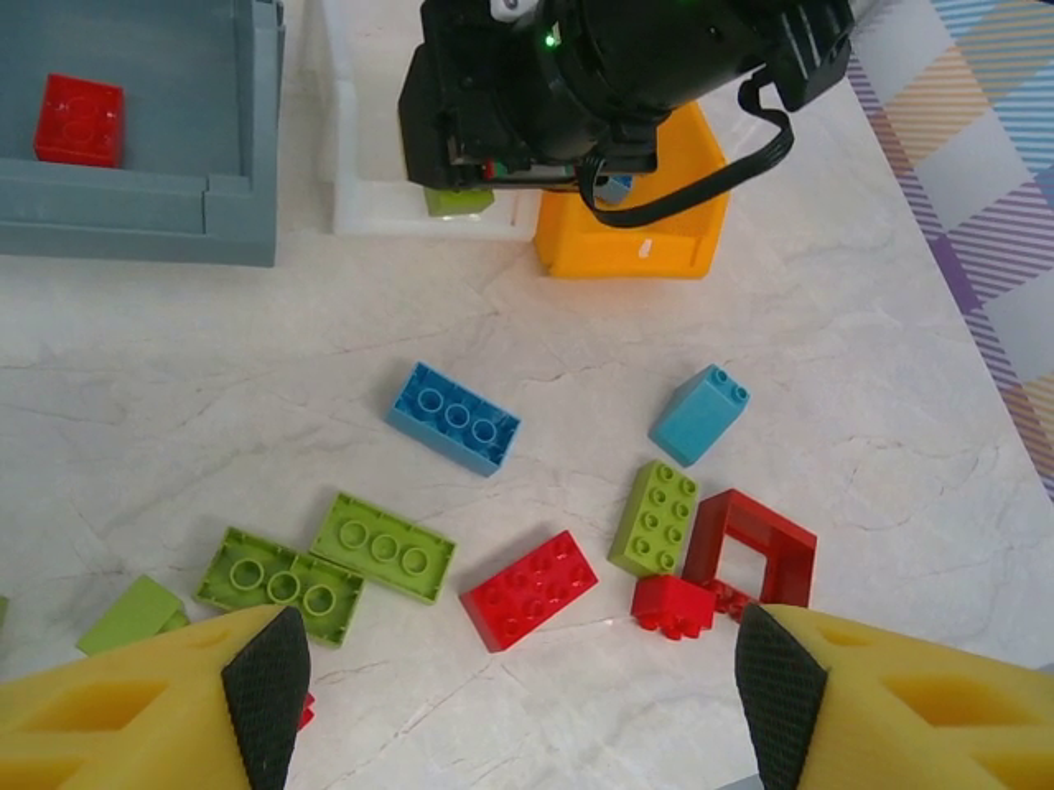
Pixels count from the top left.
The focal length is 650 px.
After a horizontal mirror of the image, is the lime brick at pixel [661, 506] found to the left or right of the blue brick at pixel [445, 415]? Left
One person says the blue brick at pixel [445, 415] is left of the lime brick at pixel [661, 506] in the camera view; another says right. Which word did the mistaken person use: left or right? Right
